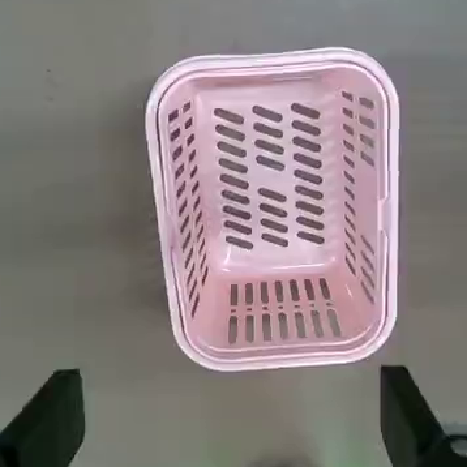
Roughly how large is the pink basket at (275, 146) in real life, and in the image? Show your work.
Actual span ≈ 27.3 cm
Edge pixels: (268, 55), (289, 366)
Span in the image = √((289 - 268)² + (366 - 55)²) = 312 px
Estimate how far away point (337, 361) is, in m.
0.46
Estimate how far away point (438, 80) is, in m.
0.54
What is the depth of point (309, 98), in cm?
54.1
